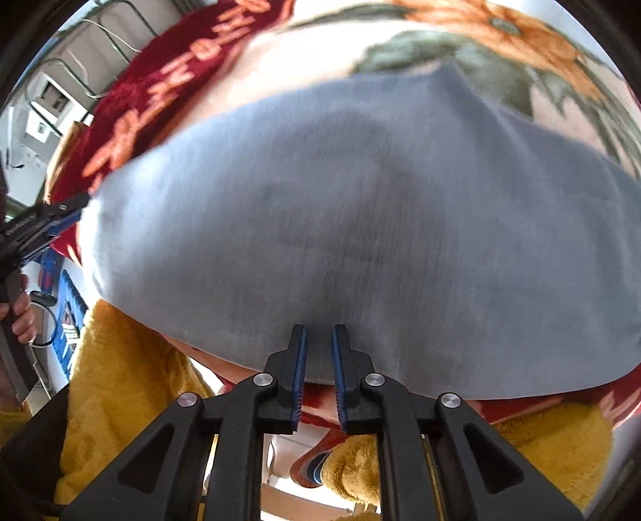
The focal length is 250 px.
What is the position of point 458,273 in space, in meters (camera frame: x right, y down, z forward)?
(0.072, 0.003, 0.115)

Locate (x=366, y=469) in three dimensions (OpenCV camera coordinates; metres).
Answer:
(0.056, 0.249, 0.227)

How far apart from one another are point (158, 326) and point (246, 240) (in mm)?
99

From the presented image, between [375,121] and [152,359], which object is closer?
[375,121]

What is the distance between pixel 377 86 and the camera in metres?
0.138

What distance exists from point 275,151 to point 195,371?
1.056 ft

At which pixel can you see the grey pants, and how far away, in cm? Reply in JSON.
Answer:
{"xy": [361, 225], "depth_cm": 12.6}

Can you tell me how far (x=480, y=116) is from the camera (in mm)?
119

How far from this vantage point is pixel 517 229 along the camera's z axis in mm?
110

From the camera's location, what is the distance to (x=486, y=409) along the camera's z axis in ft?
0.372

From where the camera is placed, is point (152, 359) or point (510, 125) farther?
point (152, 359)

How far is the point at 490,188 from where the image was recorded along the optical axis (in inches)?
4.58

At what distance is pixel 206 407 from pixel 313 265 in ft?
0.279

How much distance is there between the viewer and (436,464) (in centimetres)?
5.3

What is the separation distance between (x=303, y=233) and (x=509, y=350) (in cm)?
13.8

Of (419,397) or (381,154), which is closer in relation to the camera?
(419,397)

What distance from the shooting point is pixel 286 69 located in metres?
0.183

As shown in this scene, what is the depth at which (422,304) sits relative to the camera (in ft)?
0.386
